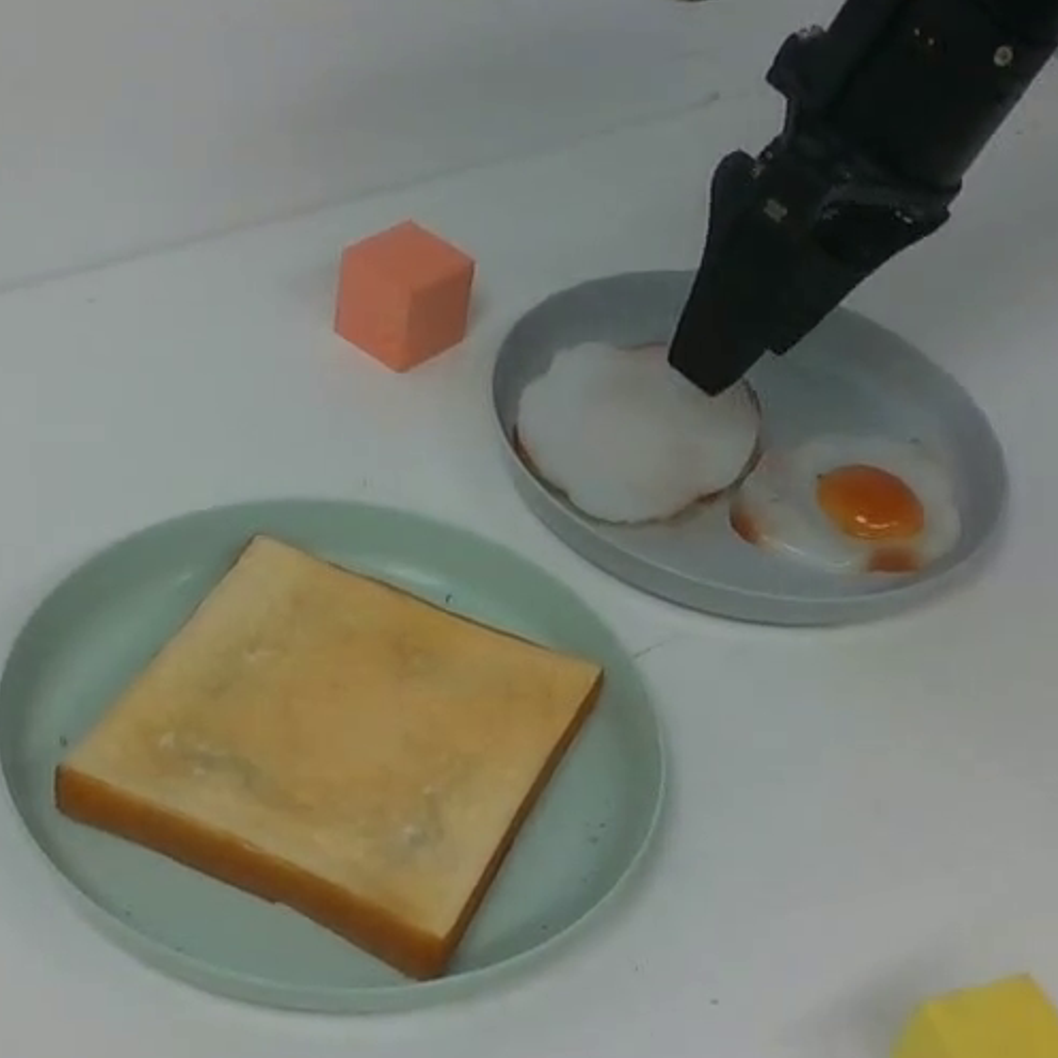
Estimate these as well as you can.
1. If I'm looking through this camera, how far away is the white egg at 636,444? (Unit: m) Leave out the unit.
0.693
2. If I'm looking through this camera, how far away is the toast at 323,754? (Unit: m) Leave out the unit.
0.544
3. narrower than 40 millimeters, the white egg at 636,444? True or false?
false
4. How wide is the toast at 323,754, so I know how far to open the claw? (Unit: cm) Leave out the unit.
11.7
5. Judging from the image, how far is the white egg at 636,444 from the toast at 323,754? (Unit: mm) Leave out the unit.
204
